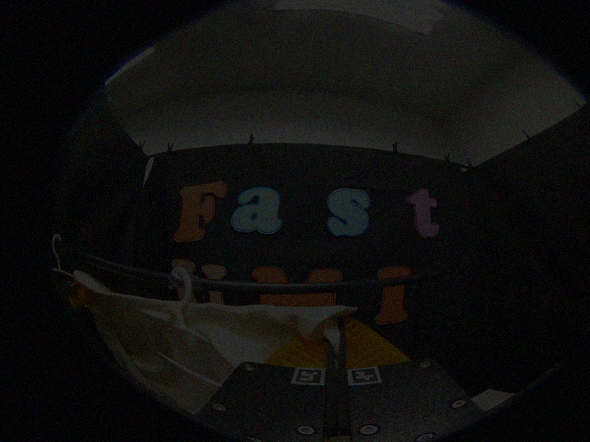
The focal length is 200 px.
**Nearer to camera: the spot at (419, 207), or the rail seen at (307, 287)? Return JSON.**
{"answer": "rail seen at (307, 287)"}

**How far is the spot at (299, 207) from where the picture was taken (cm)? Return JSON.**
{"answer_cm": 82.8}

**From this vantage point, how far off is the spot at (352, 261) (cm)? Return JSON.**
{"answer_cm": 73.4}

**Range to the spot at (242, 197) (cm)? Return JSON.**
{"answer_cm": 87.0}

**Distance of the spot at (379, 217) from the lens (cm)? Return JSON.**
{"answer_cm": 77.8}

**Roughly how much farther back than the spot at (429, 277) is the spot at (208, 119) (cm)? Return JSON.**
{"answer_cm": 89.0}

